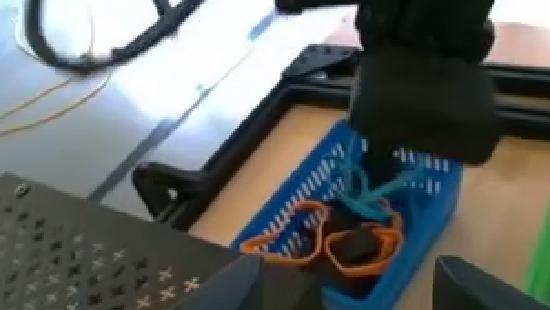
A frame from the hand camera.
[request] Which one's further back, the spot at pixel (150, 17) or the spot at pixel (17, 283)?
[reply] spot at pixel (150, 17)
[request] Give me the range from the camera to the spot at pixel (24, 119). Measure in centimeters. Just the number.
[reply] 258
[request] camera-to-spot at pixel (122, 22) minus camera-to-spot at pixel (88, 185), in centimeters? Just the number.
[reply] 88
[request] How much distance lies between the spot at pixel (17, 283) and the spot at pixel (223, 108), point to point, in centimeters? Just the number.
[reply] 196
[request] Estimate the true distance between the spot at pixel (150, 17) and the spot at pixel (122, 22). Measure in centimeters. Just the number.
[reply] 15
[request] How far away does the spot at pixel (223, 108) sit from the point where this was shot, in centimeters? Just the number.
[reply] 223
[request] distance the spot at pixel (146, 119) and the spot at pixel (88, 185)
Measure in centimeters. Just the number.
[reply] 36
